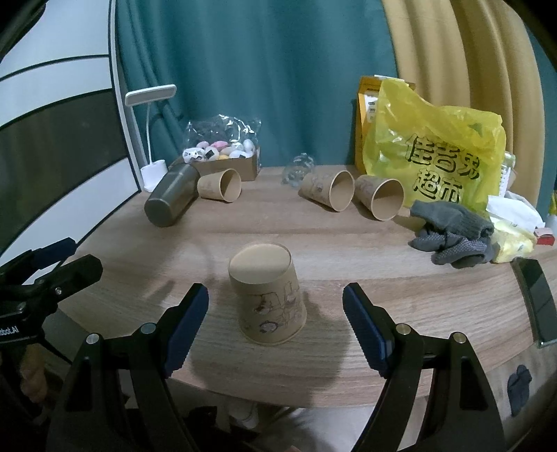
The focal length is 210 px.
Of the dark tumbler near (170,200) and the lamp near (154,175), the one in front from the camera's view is the dark tumbler.
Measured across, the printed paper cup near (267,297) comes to 0.052 m.
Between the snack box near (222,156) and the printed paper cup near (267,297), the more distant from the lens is the snack box.
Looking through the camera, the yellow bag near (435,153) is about 0.303 m away.
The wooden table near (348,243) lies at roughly 0.297 m from the camera.
